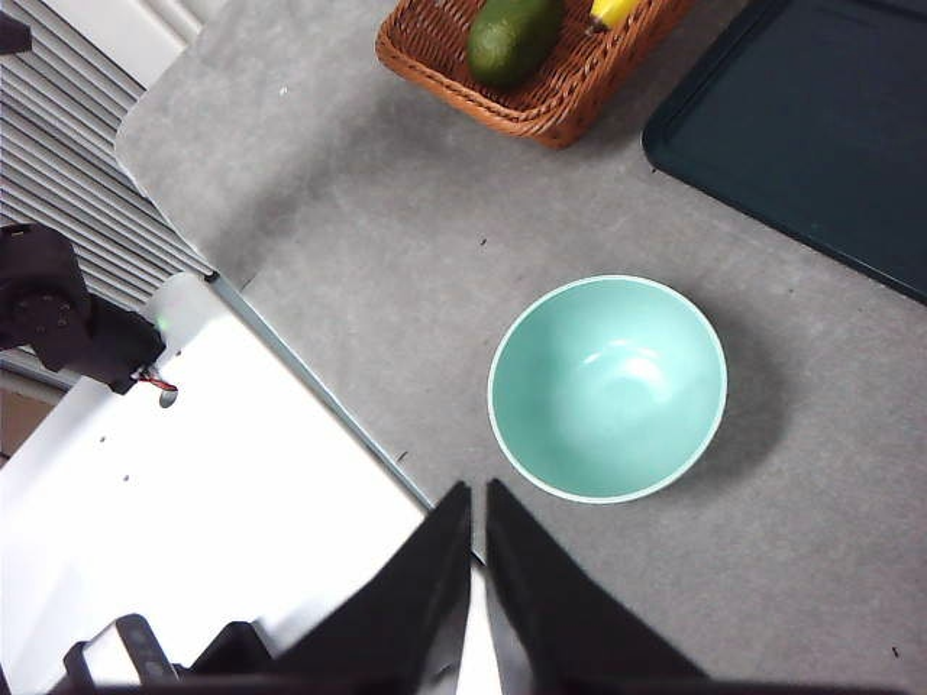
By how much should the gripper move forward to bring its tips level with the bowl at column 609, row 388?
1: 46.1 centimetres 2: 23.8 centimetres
2
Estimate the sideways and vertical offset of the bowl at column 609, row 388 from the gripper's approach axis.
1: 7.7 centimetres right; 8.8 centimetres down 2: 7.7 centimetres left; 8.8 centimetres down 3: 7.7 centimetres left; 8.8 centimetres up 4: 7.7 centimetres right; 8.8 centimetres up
1
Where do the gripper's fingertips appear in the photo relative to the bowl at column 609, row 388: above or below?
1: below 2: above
1
